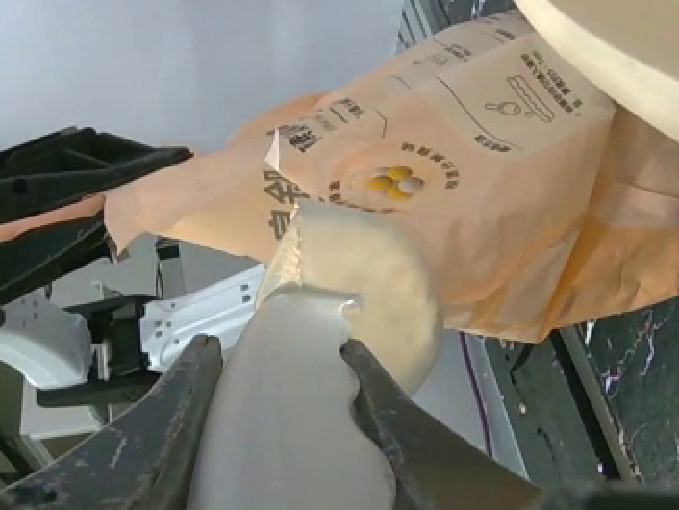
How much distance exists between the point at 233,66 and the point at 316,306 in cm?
72.9

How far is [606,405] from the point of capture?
0.51 m

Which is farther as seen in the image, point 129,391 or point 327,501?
point 129,391

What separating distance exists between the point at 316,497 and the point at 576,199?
224mm

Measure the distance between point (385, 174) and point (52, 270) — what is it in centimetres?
19.1

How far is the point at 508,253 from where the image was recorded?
0.905 feet

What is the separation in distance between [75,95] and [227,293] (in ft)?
1.11

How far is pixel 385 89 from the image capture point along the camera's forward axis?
298 millimetres

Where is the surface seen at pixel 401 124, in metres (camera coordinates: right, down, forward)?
(0.023, -0.049, 0.283)

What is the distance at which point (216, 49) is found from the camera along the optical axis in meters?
0.81

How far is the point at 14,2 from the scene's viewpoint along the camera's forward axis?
2.331 feet

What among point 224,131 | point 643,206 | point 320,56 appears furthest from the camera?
point 224,131

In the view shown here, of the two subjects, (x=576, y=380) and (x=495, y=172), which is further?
(x=576, y=380)

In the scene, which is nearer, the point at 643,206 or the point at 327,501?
the point at 327,501

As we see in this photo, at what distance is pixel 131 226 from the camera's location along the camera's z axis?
33.1 cm

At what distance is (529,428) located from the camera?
110mm

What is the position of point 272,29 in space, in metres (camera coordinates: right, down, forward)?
(-0.073, -0.241, 0.802)

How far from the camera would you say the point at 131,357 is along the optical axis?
68.7 cm

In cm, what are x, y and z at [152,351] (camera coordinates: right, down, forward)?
(-17.0, 8.7, 67.5)

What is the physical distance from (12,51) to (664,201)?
2.223 ft

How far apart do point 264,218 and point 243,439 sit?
0.20 metres

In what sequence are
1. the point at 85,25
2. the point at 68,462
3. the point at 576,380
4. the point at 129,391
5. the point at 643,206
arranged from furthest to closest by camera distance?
1. the point at 85,25
2. the point at 129,391
3. the point at 576,380
4. the point at 643,206
5. the point at 68,462

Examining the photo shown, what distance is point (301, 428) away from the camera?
10.2cm
